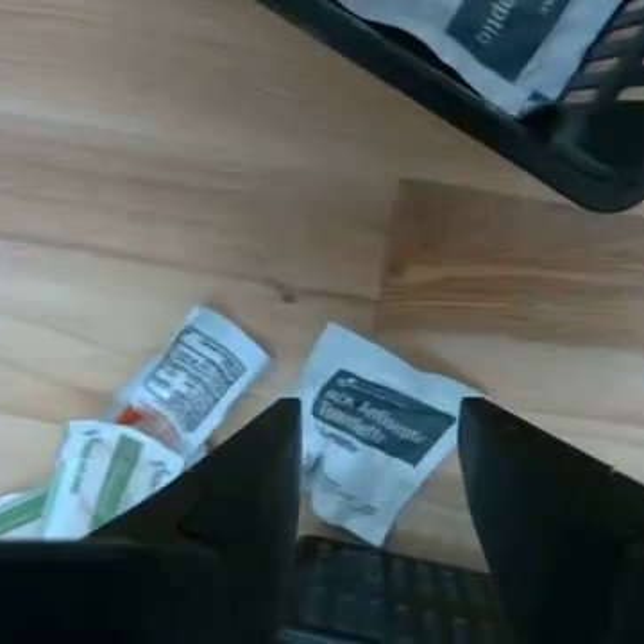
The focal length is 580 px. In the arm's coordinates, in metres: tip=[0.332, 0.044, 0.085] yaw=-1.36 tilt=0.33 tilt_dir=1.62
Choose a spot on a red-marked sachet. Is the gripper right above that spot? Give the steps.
Red-marked sachet: at (185, 376)
Spot straight below the gripper: (430, 347)
Gap right in the image: about -0.066 m
Gap up in the image: about -0.010 m
Image right, in the arm's axes = (cos(yaw), sin(yaw)) = (cos(-1.36), sin(-1.36)) = (0.209, -0.978)
Image up, in the arm's axes = (-sin(yaw), cos(yaw)) = (0.978, 0.209)
Move = gap right * image right + gap up * image up = -0.066 * (0.209, -0.978) + (-0.010) * (0.978, 0.209) = (-0.024, 0.062) m
New position = tip + move = (0.332, 0.044) + (-0.024, 0.062) = (0.308, 0.106) m
Length of the move = sqrt((-0.024)^2 + 0.062^2) = 0.066 m
Lined up (within 0.02 m)? 0.066 >= 0.02, so no
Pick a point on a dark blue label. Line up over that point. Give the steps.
Dark blue label: at (372, 415)
Spot straight below the gripper: (430, 347)
Gap right in the image: about -0.015 m
Gap up in the image: about -0.020 m
Image right, in the arm's axes = (cos(yaw), sin(yaw)) = (cos(-1.36), sin(-1.36)) = (0.209, -0.978)
Image up, in the arm's axes = (-sin(yaw), cos(yaw)) = (0.978, 0.209)
Move = gap right * image right + gap up * image up = -0.015 * (0.209, -0.978) + (-0.020) * (0.978, 0.209) = (-0.023, 0.010) m
New position = tip + move = (0.332, 0.044) + (-0.023, 0.010) = (0.309, 0.054) m
Length of the move = sqrt((-0.023)^2 + 0.010^2) = 0.025 m
Lined up before the move (within 0.02 m)? 0.025 >= 0.02, so no
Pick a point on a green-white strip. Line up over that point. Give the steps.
Green-white strip: at (95, 474)
Spot straight below the gripper: (430, 347)
Gap right in the image: about -0.090 m
Gap up in the image: about -0.039 m
Image right, in the arm's axes = (cos(yaw), sin(yaw)) = (cos(-1.36), sin(-1.36)) = (0.209, -0.978)
Image up, in the arm's axes = (-sin(yaw), cos(yaw)) = (0.978, 0.209)
Move = gap right * image right + gap up * image up = -0.090 * (0.209, -0.978) + (-0.039) * (0.978, 0.209) = (-0.057, 0.080) m
New position = tip + move = (0.332, 0.044) + (-0.057, 0.080) = (0.275, 0.124) m
Length of the move = sqrt((-0.057)^2 + 0.080^2) = 0.098 m
Lined up before the move (within 0.02 m)? 0.098 >= 0.02, so no
